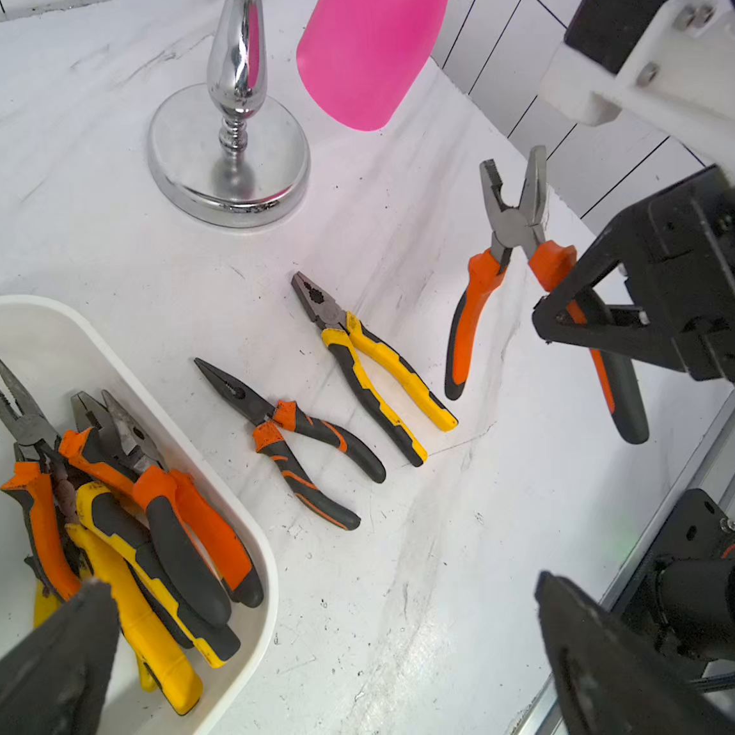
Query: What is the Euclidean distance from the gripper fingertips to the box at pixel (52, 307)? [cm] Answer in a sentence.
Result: I estimate 23.2 centimetres.
